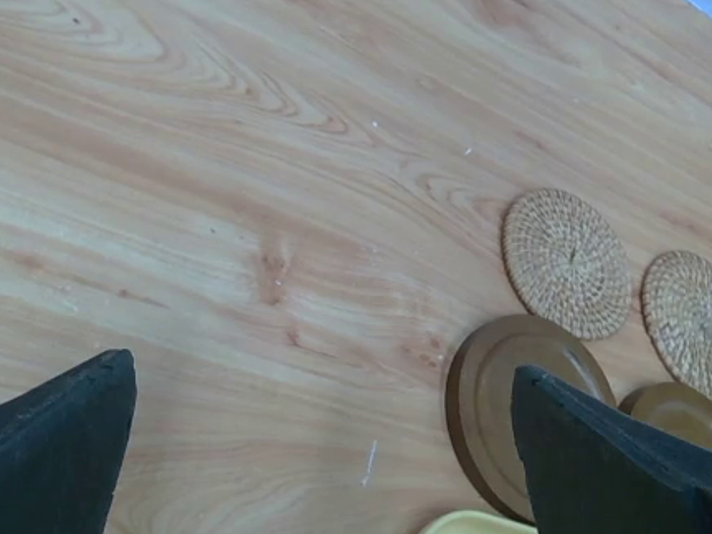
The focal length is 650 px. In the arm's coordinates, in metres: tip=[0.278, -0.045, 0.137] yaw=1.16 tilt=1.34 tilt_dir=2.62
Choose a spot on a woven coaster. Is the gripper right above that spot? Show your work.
Woven coaster: pixel (565, 257)
Going straight down, the gripper lands at: (182, 463)
Offset right in the image: about 0.217 m
Offset up in the image: about 0.143 m
Image right, in the arm's axes = (cos(yaw), sin(yaw)) = (cos(1.16), sin(1.16)) = (0.399, 0.917)
Image up, in the arm's axes = (-sin(yaw), cos(yaw)) = (-0.917, 0.399)
Move = offset right * image right + offset up * image up = 0.217 * (0.399, 0.917) + 0.143 * (-0.917, 0.399) = (-0.045, 0.256) m
Target = tip + move = (0.278, -0.045) + (-0.045, 0.256) = (0.233, 0.211) m
Distance to move = sqrt((-0.045)^2 + 0.256^2) = 0.260 m
Lined up (within 0.02 m)? 0.260 >= 0.02, so no
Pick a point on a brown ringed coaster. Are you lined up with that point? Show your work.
Brown ringed coaster: pixel (509, 343)
Going straight down, the gripper lands at: (182, 463)
Offset right in the image: about 0.163 m
Offset up in the image: about 0.076 m
Image right, in the arm's axes = (cos(yaw), sin(yaw)) = (cos(1.16), sin(1.16)) = (0.399, 0.917)
Image up, in the arm's axes = (-sin(yaw), cos(yaw)) = (-0.917, 0.399)
Move = offset right * image right + offset up * image up = 0.163 * (0.399, 0.917) + 0.076 * (-0.917, 0.399) = (-0.005, 0.180) m
Target = tip + move = (0.278, -0.045) + (-0.005, 0.180) = (0.273, 0.135) m
Distance to move = sqrt((-0.005)^2 + 0.180^2) = 0.180 m
Lined up (within 0.02 m)? 0.180 >= 0.02, so no
